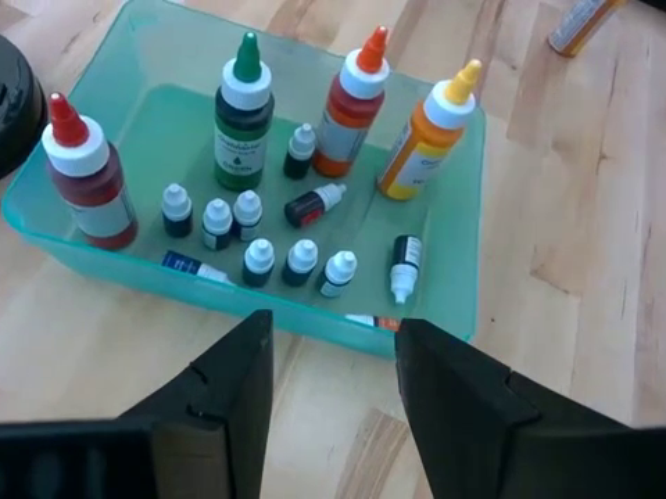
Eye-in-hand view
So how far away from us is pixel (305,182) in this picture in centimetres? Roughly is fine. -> 34
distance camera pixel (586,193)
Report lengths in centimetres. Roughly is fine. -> 40
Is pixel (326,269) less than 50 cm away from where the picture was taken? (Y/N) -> Y
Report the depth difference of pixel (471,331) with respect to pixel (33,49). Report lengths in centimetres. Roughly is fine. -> -9
